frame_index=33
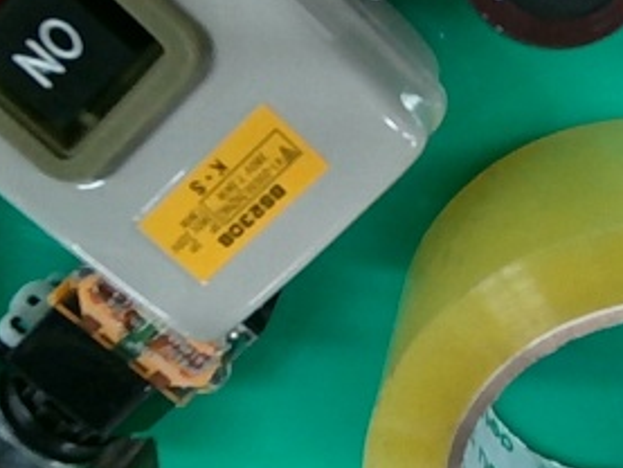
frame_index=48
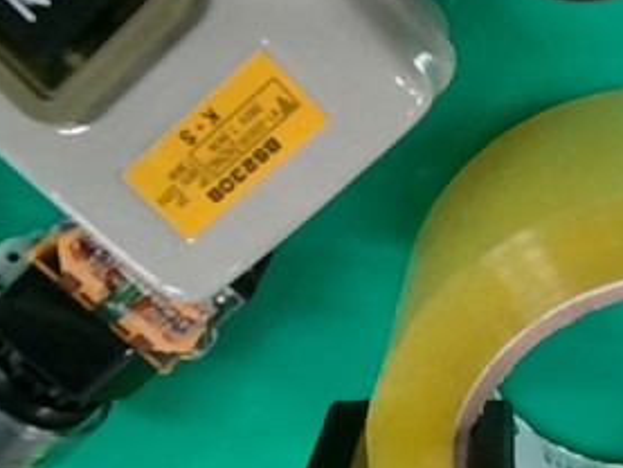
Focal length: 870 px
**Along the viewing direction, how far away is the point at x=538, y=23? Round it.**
The point at x=538, y=23 has a depth from the camera of 16 centimeters.

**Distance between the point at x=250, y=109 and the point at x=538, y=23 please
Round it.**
The actual distance between the point at x=250, y=109 and the point at x=538, y=23 is close to 7 centimeters.

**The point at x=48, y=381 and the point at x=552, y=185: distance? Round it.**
The vector from the point at x=48, y=381 to the point at x=552, y=185 has a length of 11 centimeters.

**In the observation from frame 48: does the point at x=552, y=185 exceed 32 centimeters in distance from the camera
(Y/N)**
N.

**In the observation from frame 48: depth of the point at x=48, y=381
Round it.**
Seen from the camera, the point at x=48, y=381 lies at a depth of 19 centimeters.

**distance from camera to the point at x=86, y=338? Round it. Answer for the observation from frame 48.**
The point at x=86, y=338 is at a depth of 18 centimeters.

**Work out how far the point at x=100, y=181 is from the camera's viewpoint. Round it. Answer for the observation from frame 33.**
The point at x=100, y=181 appears at a camera distance of 14 centimeters.

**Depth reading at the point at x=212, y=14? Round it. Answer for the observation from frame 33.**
The camera sees the point at x=212, y=14 at a depth of 13 centimeters.

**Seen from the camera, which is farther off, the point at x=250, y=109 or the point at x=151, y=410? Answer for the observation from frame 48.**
Checking the point at x=250, y=109 against the point at x=151, y=410, the farther from the camera turns out to be the point at x=151, y=410.

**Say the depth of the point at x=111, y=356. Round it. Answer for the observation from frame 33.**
The depth of the point at x=111, y=356 is 19 centimeters.

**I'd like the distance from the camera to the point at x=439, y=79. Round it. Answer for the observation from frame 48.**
The distance between the lens and the point at x=439, y=79 is 13 centimeters.

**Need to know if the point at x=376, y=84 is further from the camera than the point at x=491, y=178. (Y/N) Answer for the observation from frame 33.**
N.

